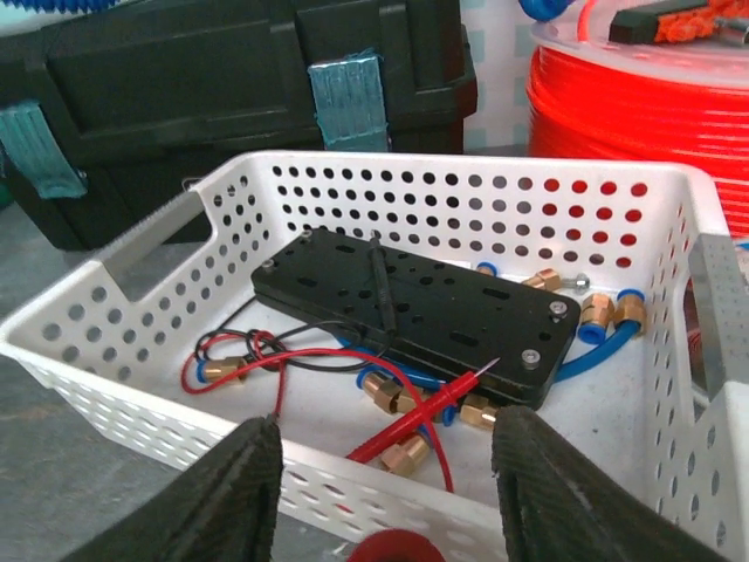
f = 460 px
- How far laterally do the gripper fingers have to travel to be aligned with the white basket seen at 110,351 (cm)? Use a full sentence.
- The left/right gap between the gripper fingers and the white basket seen at 110,351 measures 14.9 centimetres left.
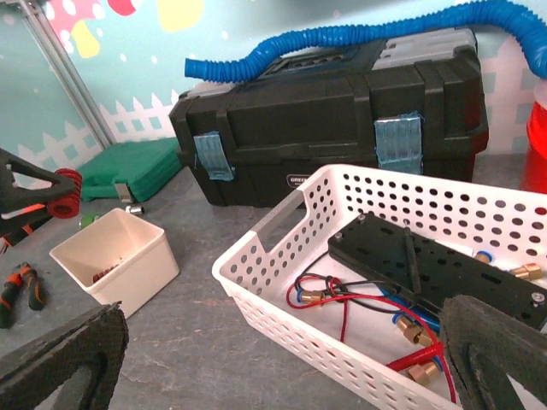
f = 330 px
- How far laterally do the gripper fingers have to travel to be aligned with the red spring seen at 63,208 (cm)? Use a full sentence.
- The left/right gap between the gripper fingers and the red spring seen at 63,208 measures 22.2 centimetres left.
